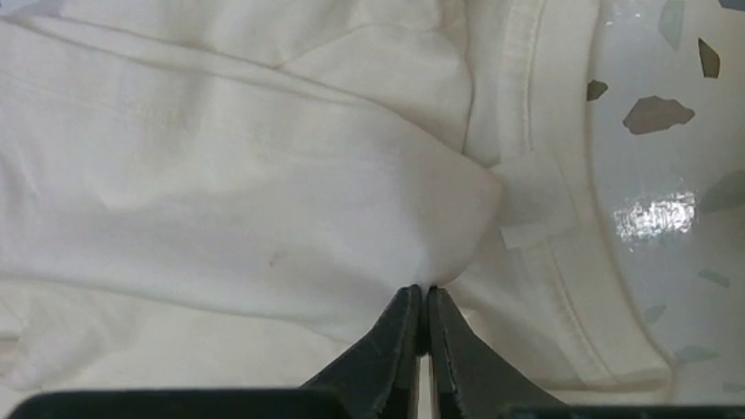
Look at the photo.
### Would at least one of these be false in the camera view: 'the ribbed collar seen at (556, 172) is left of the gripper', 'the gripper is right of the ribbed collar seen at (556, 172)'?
yes

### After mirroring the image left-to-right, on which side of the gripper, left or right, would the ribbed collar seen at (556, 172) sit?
left

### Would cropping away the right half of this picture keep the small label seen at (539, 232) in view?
no

